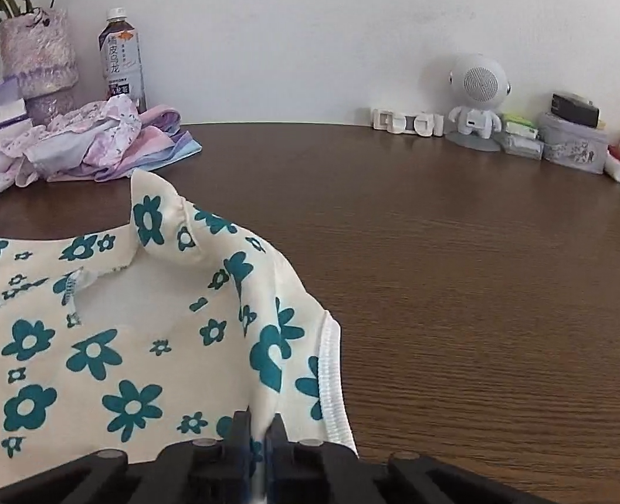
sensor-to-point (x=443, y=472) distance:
8 cm
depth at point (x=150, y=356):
18 cm
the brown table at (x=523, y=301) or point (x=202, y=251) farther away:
The brown table at (x=523, y=301)
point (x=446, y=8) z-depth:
55 cm
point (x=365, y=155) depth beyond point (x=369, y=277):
23 cm
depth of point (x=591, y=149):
53 cm
